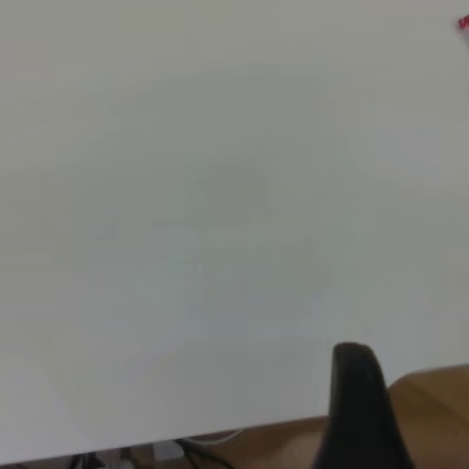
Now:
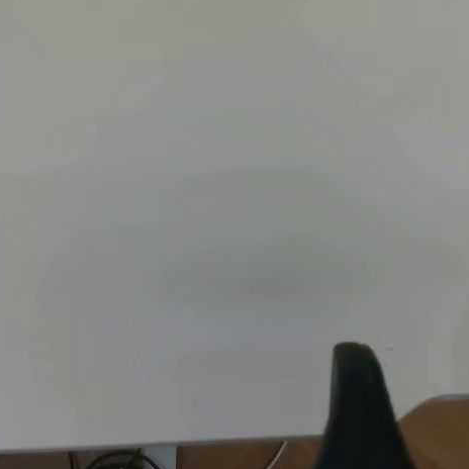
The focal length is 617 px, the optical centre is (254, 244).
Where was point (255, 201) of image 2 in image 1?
[234, 205]
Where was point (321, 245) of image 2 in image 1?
[300, 242]
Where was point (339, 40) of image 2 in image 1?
[299, 32]
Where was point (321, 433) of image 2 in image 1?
[314, 416]
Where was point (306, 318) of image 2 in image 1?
[292, 313]
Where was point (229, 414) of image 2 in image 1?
[232, 408]
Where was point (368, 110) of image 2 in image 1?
[332, 103]
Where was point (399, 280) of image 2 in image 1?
[373, 269]
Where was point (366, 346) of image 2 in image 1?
on the gripper
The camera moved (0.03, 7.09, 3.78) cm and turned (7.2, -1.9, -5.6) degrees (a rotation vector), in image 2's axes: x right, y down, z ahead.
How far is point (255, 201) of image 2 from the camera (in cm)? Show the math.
Same point in image 1: (234, 205)
Lens distortion: small
With the camera's turn undone = (234, 205) rotated by (-7.2, 1.9, 5.6) degrees = (255, 282)
Shift in y = 282 − 201 = 81 px
Pixels from centre = 282 − 244 = 38 px
Depth = (focal length × move down − pixels from centre × move ahead) ÷ shift = (617 × 7.09 − 38 × 3.78) ÷ 81 = (4374.53 − 143.64) ÷ 81 = 4230.89 ÷ 81 = 52.2 cm
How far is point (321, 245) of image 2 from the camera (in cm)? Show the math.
Same point in image 1: (300, 242)
Lens distortion: small
With the camera's turn undone = (300, 242) rotated by (-7.2, 1.9, 5.6) degrees = (317, 325)
Shift in y = 325 − 245 = 80 px
Pixels from centre = 325 − 244 = 81 px
Depth = (focal length × move down − pixels from centre × move ahead) ÷ shift = (617 × 7.09 − 81 × 3.78) ÷ 80 = (4374.53 − 306.18) ÷ 80 = 4068.35 ÷ 80 = 50.9 cm
